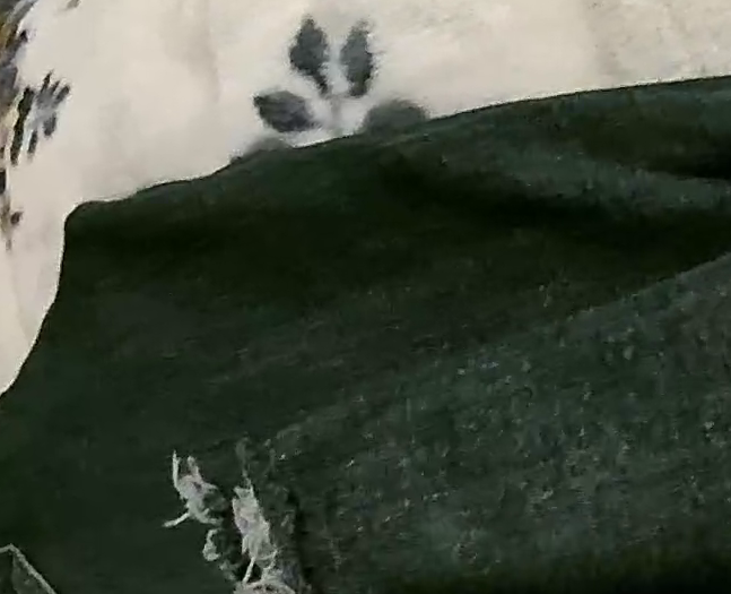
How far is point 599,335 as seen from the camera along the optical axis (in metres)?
0.109

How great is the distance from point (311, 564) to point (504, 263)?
71mm

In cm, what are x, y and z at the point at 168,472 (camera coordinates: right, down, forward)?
(-4.9, 4.0, 16.2)

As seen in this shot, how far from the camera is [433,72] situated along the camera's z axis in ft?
0.498

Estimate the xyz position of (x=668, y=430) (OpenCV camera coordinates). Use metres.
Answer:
(0.048, 0.020, 0.101)

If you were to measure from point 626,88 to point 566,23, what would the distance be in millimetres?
28

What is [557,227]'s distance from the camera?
0.405ft

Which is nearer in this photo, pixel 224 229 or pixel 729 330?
pixel 729 330

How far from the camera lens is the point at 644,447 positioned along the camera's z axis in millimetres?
102

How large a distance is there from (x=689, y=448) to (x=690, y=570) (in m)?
0.020

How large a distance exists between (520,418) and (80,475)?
0.130 metres

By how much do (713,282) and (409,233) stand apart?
0.060 m

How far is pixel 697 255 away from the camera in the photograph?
11.1cm

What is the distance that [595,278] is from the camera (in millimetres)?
121

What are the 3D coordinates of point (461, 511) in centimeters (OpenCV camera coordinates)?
(1.6, 3.7, 11.6)

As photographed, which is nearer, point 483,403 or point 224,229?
point 483,403

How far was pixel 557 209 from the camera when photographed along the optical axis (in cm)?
12.2

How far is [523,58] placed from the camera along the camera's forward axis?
0.462 ft

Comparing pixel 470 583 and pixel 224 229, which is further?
pixel 224 229

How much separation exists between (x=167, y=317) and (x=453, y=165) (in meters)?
0.083

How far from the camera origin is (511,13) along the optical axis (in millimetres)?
145
